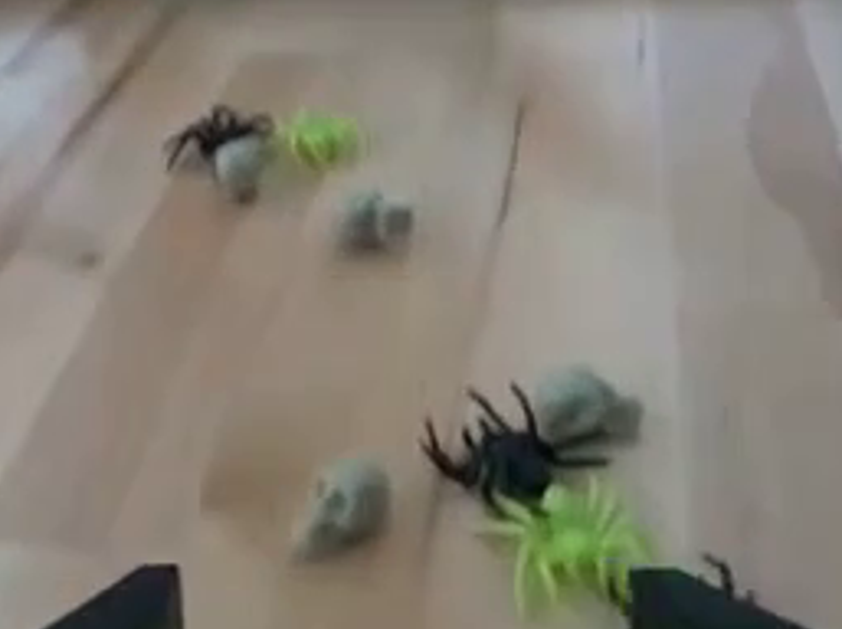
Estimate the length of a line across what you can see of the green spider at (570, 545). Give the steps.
Physical size ≈ 2.2 cm
Edge pixels: (518, 551), (648, 537)
Size in pixels = √((648 − 518)² + (551 − 537)²) = 131 px
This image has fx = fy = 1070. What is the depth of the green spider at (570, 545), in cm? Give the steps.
Depth = focal length × physical size ÷ size in pixels = 1070 × 2.2 ÷ 131 = 18.0 cm
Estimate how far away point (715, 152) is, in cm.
27.6
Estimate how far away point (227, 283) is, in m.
0.257
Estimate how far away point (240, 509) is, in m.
0.200
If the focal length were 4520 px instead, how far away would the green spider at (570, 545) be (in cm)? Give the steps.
Depth = focal length × physical size ÷ size in pixels = 4520 × 2.2 ÷ 131 = 75.9 cm
